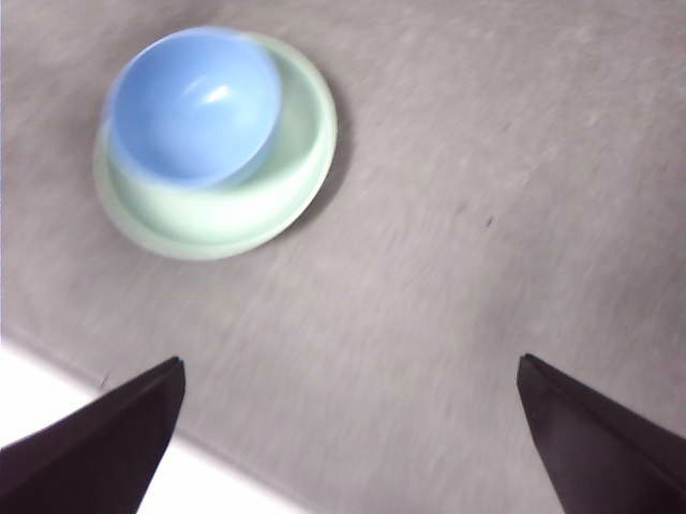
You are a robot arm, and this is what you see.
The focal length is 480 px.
If the image is split into two equal columns numbered 0 and 1 from the right, which holds the green plate at (218, 222), column 1 or column 0?
Column 1.

Would turning the camera right reduce the error in centring the blue bowl at (194, 107)?
No.

